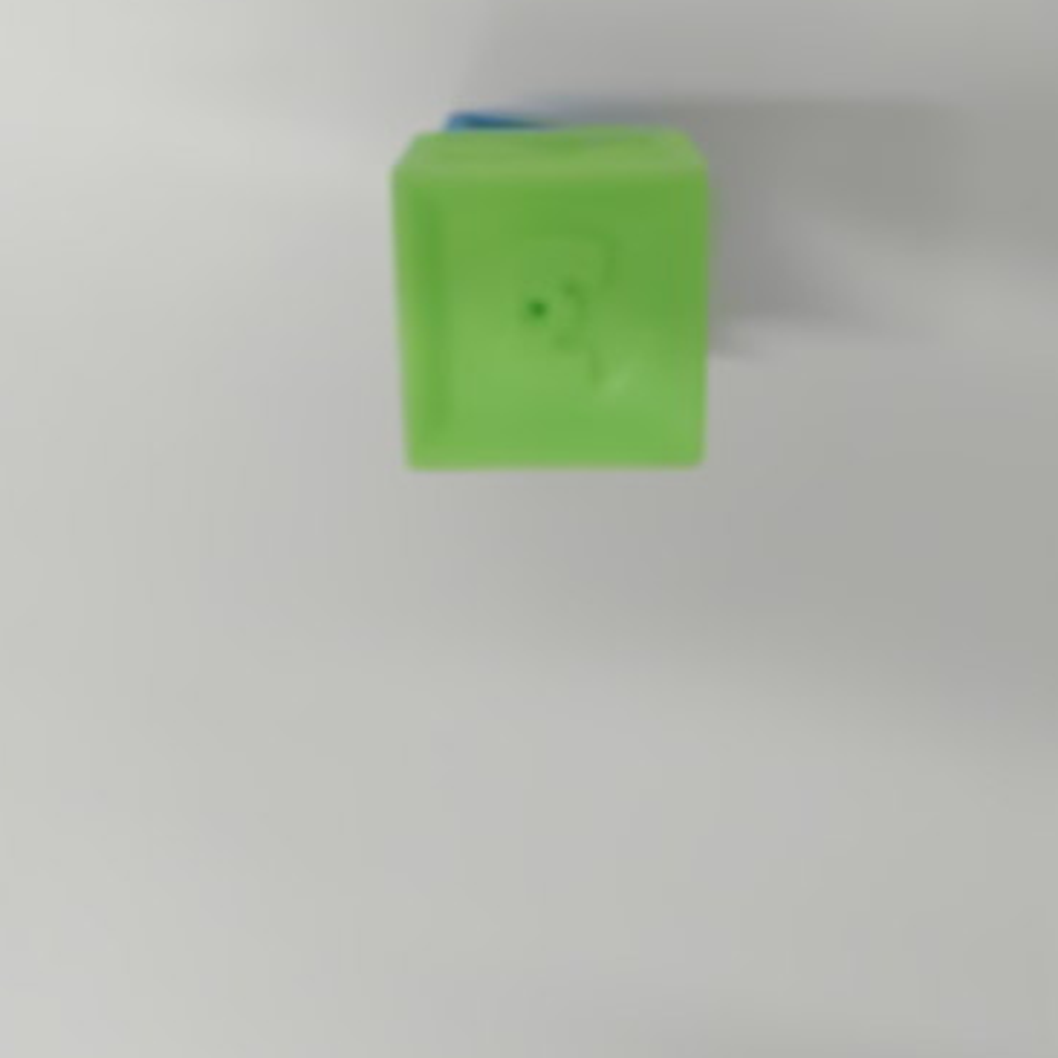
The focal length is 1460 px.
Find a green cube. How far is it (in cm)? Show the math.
Position in the image: (553, 250)
Endpoints: (401, 300), (708, 295)
Apparent size = √((708 - 401)² + (300 - 295)²) = 307 px
Real size ≈ 5.3 cm
Distance = focal length × real size / apparent size = 1460 × 5.3 / 307 = 25.2 cm
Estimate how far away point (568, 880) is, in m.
0.406
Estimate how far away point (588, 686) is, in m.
0.389
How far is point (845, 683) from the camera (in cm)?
38.7
